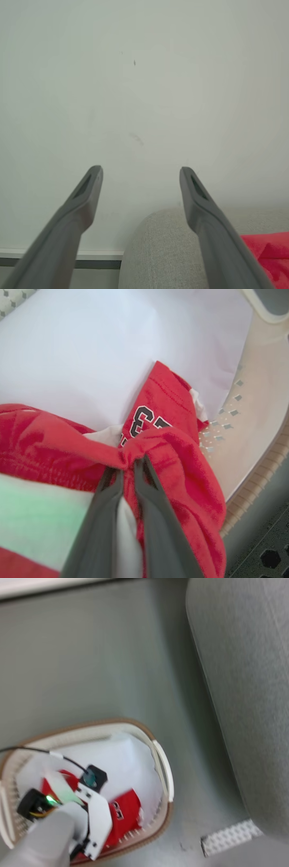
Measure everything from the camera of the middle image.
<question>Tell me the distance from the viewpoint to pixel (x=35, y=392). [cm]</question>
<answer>~18.4 centimeters.</answer>
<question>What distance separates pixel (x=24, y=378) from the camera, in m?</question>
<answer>~0.181 meters.</answer>
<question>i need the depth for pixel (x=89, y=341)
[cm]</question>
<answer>~19.1 centimeters.</answer>
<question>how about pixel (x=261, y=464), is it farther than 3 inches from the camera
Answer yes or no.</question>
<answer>Yes.</answer>
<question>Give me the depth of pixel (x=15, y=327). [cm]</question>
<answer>~17.7 centimeters.</answer>
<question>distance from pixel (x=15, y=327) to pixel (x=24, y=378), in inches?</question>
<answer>~1.8 inches.</answer>
